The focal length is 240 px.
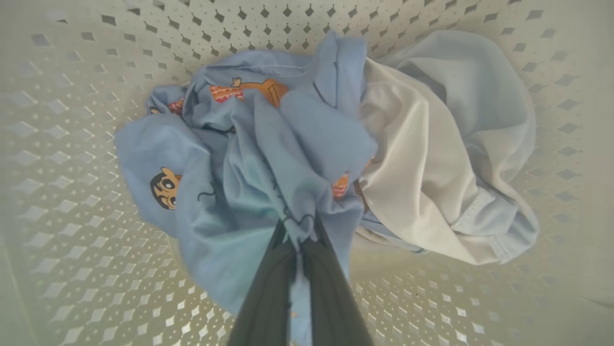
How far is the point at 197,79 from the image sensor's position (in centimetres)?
13.6

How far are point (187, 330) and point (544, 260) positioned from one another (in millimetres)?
225

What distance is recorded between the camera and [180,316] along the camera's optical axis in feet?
0.520

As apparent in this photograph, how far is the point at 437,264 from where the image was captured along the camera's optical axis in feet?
0.637

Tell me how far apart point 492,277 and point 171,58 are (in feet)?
0.797

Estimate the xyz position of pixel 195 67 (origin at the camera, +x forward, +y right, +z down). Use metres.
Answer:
(0.137, -0.065, -0.058)

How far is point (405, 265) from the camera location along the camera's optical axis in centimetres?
20.6

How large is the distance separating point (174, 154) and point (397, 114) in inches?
4.90

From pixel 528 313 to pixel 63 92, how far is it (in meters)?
0.270

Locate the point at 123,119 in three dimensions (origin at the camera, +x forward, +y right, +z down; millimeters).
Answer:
(137, -108, -28)

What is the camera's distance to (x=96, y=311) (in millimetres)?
121

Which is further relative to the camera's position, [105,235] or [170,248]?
[170,248]

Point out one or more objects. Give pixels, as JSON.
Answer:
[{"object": "blue garment", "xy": [268, 144]}]

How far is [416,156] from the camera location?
0.118 meters

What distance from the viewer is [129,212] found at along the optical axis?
0.492 feet

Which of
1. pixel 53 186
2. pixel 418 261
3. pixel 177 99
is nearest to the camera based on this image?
pixel 53 186

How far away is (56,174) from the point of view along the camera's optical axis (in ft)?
0.358

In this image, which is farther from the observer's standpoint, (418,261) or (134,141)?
(418,261)
